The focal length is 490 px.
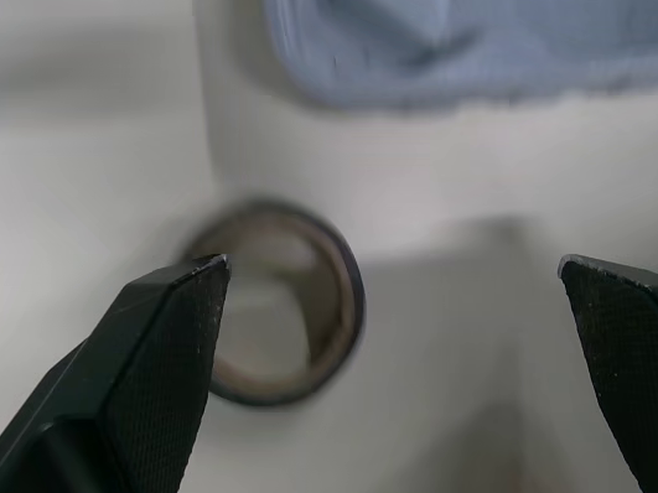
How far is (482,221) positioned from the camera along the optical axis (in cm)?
11.0

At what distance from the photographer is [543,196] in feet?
0.37

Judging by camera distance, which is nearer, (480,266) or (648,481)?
(648,481)

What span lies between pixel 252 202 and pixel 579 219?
76mm

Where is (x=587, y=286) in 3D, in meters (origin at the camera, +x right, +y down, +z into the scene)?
(0.050, 0.008, 0.091)

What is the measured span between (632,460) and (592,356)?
1.9cm

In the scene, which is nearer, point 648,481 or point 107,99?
point 648,481

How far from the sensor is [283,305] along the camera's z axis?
4.09 inches

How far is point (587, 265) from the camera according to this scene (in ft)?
0.30

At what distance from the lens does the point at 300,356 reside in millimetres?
103

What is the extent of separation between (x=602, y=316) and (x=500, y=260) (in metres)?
0.03

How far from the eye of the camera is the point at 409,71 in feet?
0.33

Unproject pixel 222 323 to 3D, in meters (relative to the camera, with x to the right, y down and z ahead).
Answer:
(-0.022, 0.016, 0.103)

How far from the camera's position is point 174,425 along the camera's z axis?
0.07 meters

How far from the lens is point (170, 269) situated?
0.299 feet

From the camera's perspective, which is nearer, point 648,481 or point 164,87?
point 648,481

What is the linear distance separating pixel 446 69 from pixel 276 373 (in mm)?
72

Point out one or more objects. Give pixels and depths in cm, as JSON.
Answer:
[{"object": "small tape roll", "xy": [280, 302], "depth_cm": 10.4}]
